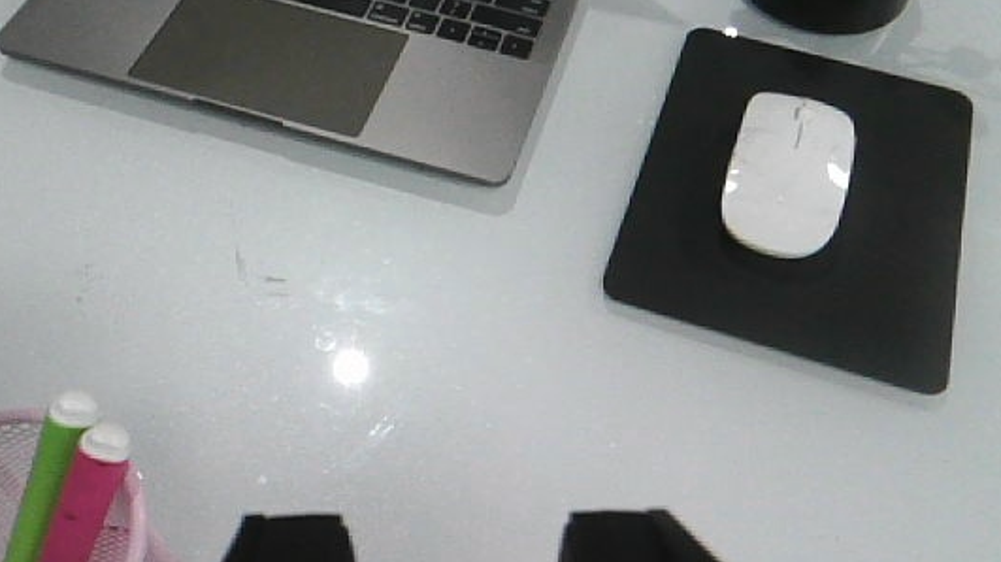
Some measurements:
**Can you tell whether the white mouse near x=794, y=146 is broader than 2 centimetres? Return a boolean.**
true

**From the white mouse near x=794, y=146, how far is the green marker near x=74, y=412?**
It comes to 37 centimetres.

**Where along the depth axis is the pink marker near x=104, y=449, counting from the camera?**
Its depth is about 28 centimetres.

